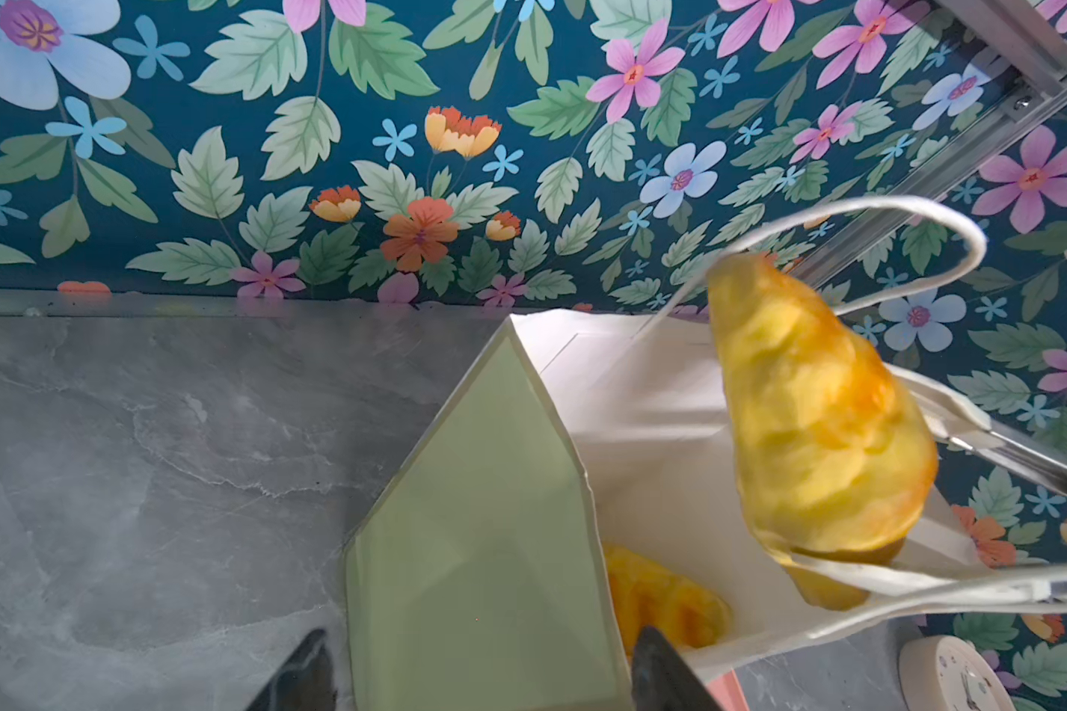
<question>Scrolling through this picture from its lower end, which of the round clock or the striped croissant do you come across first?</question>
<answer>the round clock</answer>
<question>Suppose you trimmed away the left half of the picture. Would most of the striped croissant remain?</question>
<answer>yes</answer>
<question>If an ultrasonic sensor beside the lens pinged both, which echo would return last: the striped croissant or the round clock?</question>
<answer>the round clock</answer>
